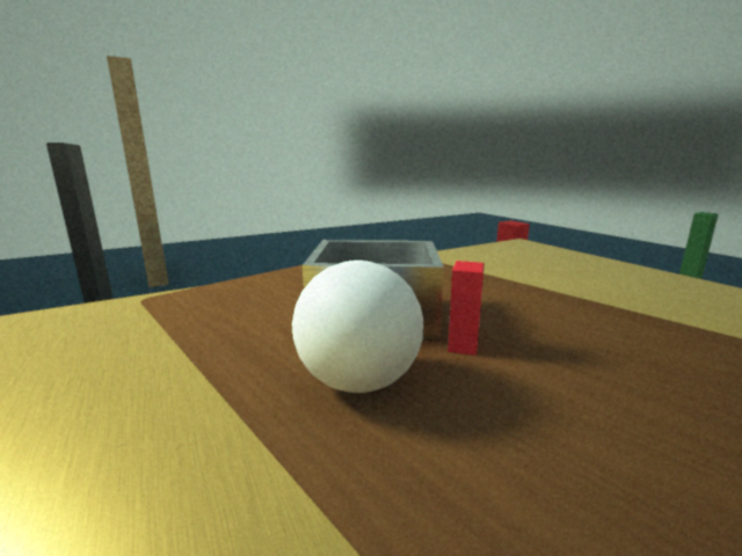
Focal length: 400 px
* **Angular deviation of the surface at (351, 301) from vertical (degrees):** 41
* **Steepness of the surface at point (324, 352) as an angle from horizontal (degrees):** 90
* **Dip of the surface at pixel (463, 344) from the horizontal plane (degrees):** 90
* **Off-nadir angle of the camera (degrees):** 72
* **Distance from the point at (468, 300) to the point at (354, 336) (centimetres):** 9.7
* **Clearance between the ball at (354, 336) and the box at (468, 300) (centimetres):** 3.2
